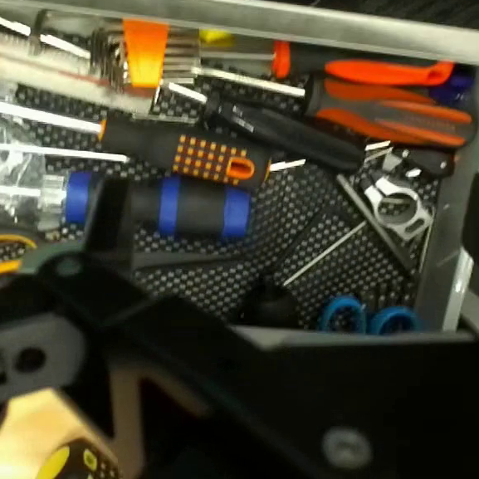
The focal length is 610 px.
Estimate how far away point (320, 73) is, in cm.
37.5
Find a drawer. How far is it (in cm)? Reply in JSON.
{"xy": [344, 29], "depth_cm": 34.5}
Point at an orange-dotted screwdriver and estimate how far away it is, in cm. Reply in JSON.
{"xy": [186, 151], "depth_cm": 37.4}
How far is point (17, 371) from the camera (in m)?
0.11
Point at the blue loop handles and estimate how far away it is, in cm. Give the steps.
Pixel: (396, 312)
Edge pixels: (321, 312), (417, 319)
Apparent span = √((417 − 321)² + (319 − 312)²) = 96 px
Physical span ≈ 6.4 cm
Depth = focal length × physical span ÷ apparent span = 610 × 6.4 ÷ 96 = 40.7 cm
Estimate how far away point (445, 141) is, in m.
0.38
